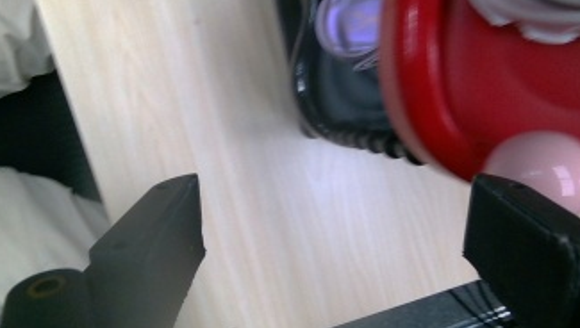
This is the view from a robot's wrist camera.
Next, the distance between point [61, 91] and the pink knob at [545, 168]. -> 64 centimetres
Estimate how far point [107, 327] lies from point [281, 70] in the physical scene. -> 39 centimetres
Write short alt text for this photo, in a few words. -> Gripper above a pale wood-grain surface with objects
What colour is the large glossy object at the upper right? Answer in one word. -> Red
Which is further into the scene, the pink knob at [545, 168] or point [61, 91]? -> Point [61, 91]
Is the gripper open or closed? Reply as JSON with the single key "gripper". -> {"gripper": "open"}
